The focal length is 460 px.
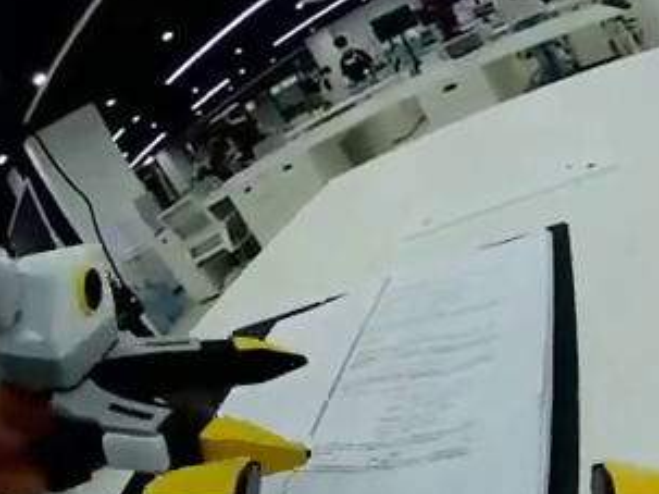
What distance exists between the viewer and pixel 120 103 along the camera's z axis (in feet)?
17.165

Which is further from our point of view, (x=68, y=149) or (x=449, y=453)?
(x=68, y=149)

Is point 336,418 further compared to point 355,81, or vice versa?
point 355,81

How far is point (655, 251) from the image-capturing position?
0.288 meters

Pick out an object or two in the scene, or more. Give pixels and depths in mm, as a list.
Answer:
- folder (442, 371): 316 mm

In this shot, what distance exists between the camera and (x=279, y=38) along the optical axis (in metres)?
5.780

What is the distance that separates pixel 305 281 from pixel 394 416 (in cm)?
39.6

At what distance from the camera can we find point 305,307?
59.4 centimetres

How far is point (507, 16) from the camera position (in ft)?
12.723

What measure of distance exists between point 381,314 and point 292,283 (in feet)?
0.962

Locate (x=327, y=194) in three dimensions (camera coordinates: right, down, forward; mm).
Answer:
(-7, -134, 1178)

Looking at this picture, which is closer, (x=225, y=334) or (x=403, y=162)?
(x=225, y=334)

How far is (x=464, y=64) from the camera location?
2.474 m

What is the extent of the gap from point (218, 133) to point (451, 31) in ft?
9.521

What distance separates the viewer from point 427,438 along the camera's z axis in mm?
264

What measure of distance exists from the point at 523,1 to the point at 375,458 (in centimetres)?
467.3

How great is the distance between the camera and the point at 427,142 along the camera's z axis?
3.451ft

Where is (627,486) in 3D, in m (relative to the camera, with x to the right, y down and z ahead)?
(0.056, 0.047, 0.067)
